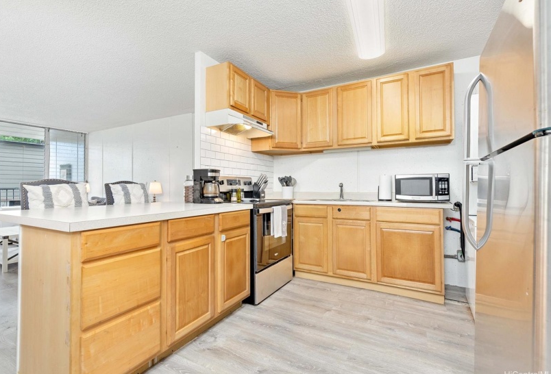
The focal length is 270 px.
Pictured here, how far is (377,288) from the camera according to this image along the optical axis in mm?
2792

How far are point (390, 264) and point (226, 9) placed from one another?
8.97 feet

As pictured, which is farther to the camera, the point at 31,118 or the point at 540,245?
the point at 31,118

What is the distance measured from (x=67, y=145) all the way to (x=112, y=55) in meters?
5.18

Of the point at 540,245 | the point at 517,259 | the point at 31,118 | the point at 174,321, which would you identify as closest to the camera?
the point at 540,245

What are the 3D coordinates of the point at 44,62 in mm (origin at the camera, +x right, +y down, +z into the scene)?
(-2698, -1450, 3085)

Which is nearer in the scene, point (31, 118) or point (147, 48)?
point (147, 48)

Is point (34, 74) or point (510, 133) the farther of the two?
point (34, 74)

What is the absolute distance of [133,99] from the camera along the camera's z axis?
452cm

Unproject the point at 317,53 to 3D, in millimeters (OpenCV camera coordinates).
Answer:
(437, -1390, 2779)

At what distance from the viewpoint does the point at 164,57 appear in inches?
116

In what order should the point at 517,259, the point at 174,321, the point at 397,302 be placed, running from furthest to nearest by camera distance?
the point at 397,302
the point at 174,321
the point at 517,259

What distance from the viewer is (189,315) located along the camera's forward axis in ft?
5.72

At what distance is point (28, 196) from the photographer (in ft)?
6.71

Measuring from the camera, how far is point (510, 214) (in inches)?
31.9

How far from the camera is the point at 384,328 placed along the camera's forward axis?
2038mm

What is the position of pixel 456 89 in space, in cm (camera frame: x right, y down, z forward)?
(198, -107, 293)

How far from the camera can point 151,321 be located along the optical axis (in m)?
1.48

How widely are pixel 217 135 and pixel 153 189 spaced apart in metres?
3.37

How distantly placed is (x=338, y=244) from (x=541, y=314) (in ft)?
7.72

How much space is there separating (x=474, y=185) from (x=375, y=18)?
1.96m

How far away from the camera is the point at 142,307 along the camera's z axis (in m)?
1.44

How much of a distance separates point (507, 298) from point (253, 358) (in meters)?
1.40
